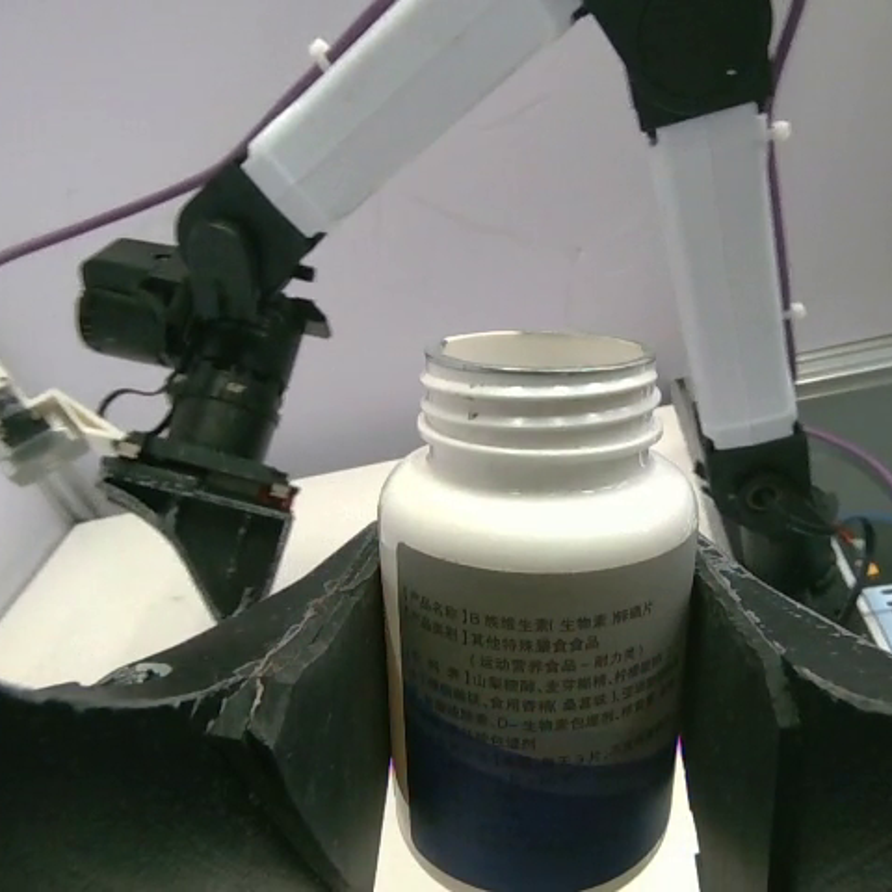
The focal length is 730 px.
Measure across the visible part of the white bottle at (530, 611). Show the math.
Physical span ≈ 4.5 cm
Endpoints: (387, 611), (686, 611)
Apparent span = 686 - 387 = 299 px
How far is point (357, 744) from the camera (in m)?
0.11
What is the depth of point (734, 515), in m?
0.47
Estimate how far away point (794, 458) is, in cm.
44.4
